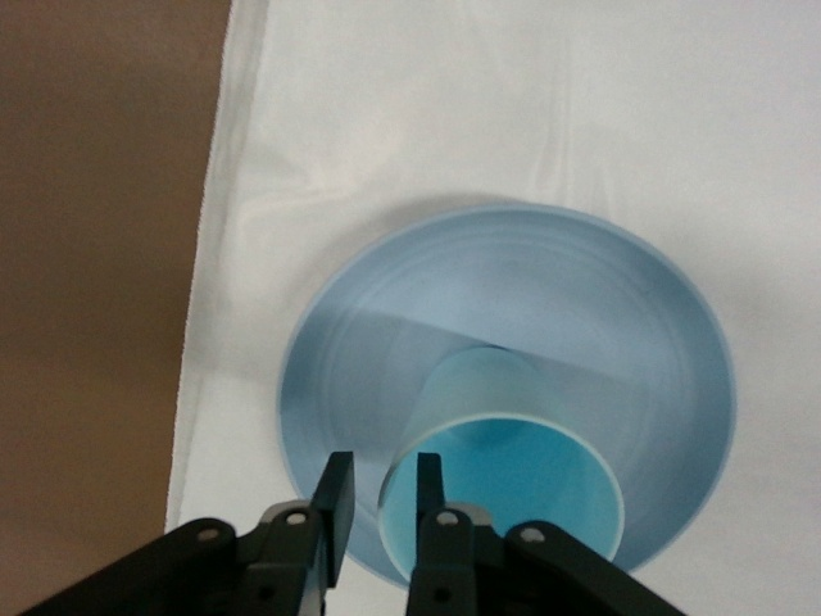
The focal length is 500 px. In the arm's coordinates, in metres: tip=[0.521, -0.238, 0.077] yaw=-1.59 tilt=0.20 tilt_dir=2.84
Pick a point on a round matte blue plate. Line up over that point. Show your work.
Round matte blue plate: at (552, 285)
Going straight down, the gripper lands at: (383, 501)
Offset right in the picture ≈ 0.067 m
Offset up in the picture ≈ 0.055 m
Picture right, in the arm's axes = (cos(yaw), sin(yaw)) = (cos(-1.59), sin(-1.59)) = (-0.019, -1.000)
Picture up, in the arm's axes = (-sin(yaw), cos(yaw)) = (1.000, -0.019)
Move = offset right × picture right + offset up × picture up = 0.067 × (-0.019, -1.000) + 0.055 × (1.000, -0.019) = (0.054, -0.068) m
Goal = tip + move = (0.521, -0.238) + (0.054, -0.068) = (0.575, -0.306) m
Length of the move = √(0.054² + (-0.068)²) = 0.087 m
Lined up before the move (within 0.02 m)? 0.087 ≥ 0.02, so no
